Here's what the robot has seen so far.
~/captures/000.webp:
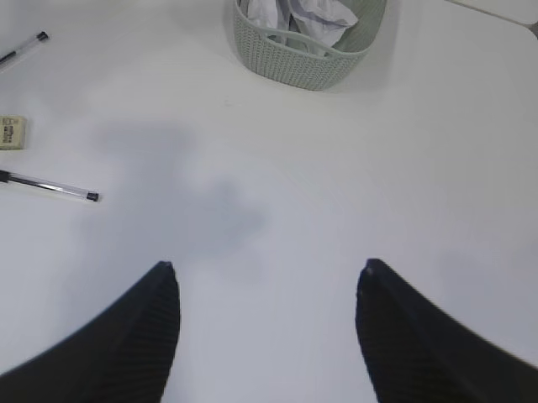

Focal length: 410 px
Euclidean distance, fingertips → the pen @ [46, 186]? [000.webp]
35.0 centimeters
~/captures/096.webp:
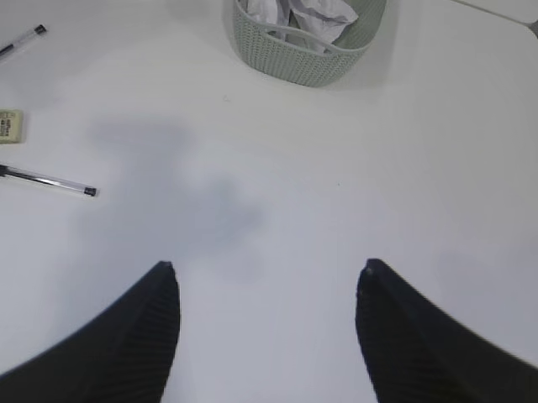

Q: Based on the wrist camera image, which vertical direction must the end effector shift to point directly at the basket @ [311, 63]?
Up
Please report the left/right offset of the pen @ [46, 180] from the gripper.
Left by 20.5 centimeters
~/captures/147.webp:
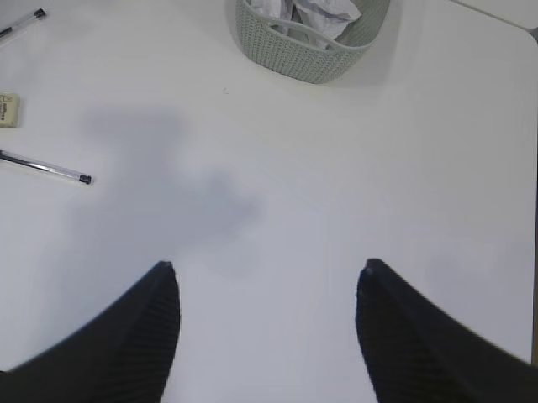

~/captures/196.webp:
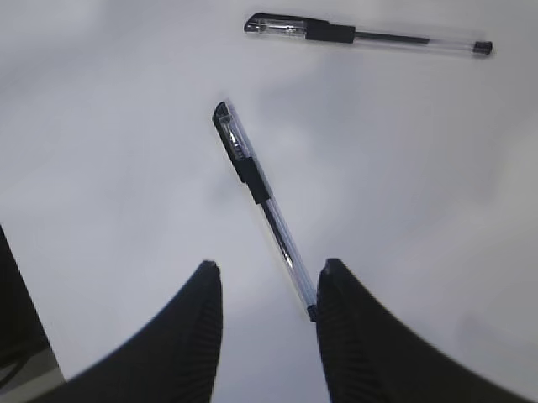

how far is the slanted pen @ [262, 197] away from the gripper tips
14.3 centimeters
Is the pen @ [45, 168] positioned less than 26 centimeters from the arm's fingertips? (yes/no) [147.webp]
No
